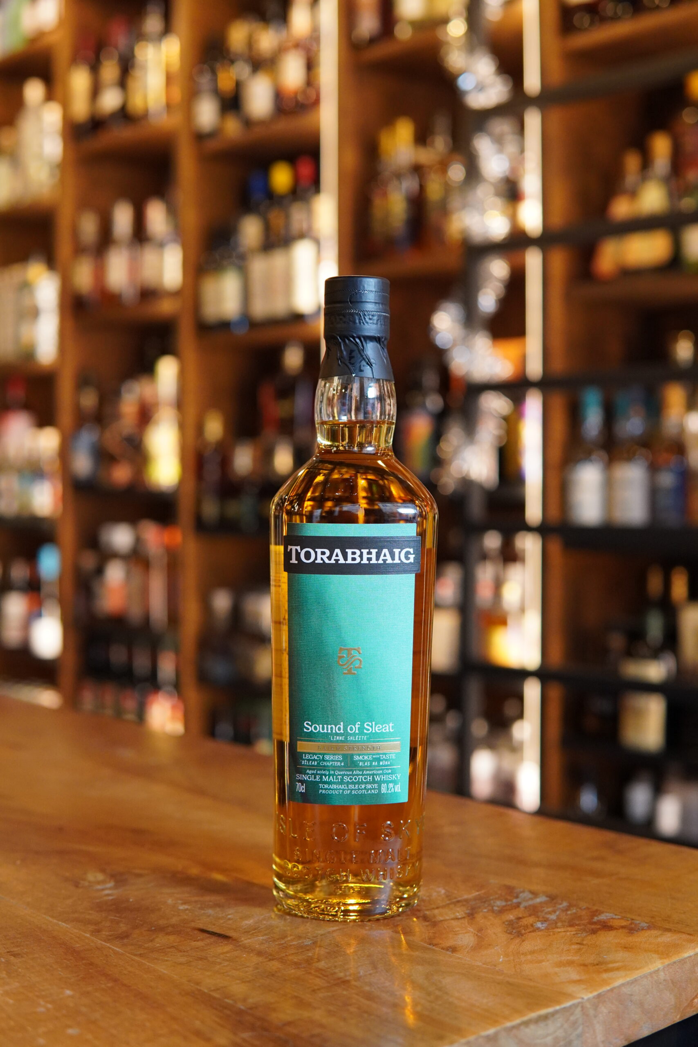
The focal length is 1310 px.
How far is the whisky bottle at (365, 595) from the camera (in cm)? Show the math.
Edges: (356, 275), (352, 920)
Actual size ≈ 30.3 cm
Apparent size = √((356 − 352)² + (920 − 275)²) = 645 px
Distance from the camera = focal length × actual size ÷ apparent size = 1310 × 30.3 ÷ 645 = 61.5 cm
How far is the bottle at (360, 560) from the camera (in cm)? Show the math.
Edges: (352, 275), (352, 920)
Actual size ≈ 30.3 cm
Apparent size = 920 − 275 = 645 px
Distance from the camera = focal length × actual size ÷ apparent size = 1310 × 30.3 ÷ 645 = 61.5 cm
